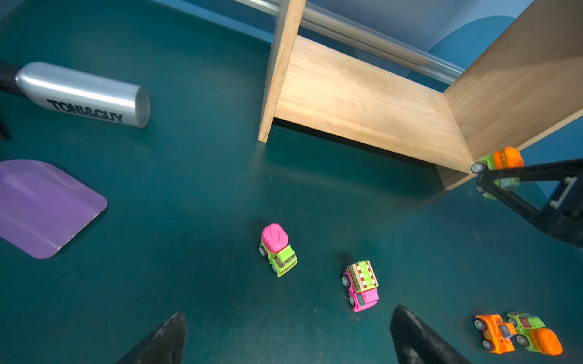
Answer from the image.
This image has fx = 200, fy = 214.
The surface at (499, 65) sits 35.4cm from the camera.
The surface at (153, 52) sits 33.0cm from the camera.
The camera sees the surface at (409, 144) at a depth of 32.4cm.
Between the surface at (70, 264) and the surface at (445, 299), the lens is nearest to the surface at (70, 264).
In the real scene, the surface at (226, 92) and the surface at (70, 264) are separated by 28.7cm, point to point.
